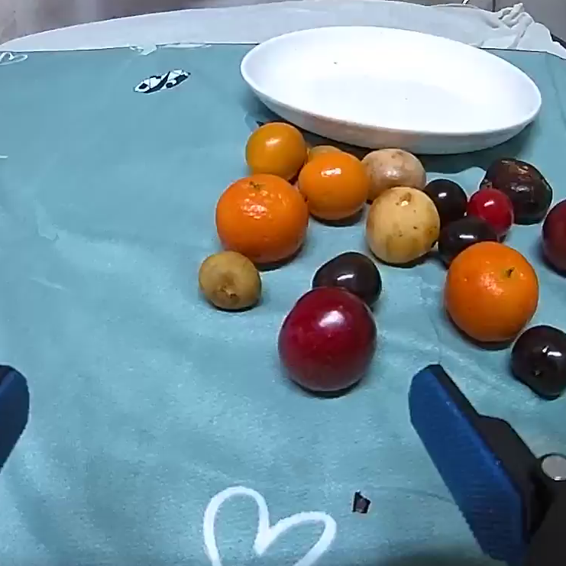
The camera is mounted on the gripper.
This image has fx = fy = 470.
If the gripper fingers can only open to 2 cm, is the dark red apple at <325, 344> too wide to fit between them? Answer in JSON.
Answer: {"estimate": true}
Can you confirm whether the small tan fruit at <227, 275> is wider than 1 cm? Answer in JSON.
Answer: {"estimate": true}
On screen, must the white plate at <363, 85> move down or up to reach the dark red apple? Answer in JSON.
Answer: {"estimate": "down"}
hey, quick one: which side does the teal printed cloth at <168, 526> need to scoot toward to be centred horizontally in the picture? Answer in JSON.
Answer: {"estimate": "right"}
